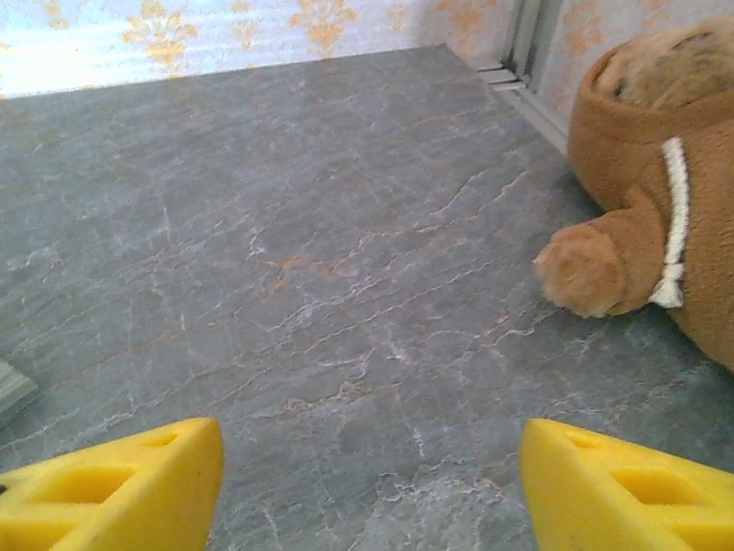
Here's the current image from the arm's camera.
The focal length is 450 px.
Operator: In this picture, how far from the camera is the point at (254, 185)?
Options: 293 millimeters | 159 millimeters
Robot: 293 millimeters
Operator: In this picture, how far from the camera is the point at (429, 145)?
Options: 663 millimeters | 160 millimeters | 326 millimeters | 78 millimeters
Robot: 326 millimeters
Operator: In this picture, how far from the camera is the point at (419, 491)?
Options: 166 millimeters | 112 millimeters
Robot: 166 millimeters
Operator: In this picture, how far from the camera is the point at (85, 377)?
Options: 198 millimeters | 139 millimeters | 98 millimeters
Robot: 198 millimeters
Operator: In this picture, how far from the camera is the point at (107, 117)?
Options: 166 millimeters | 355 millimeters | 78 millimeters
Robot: 355 millimeters
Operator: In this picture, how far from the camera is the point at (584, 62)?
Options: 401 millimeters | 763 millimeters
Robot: 401 millimeters
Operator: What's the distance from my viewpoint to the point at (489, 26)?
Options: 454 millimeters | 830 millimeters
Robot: 454 millimeters
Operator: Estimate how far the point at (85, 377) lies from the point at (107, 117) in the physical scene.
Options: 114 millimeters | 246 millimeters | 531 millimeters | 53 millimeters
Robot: 246 millimeters
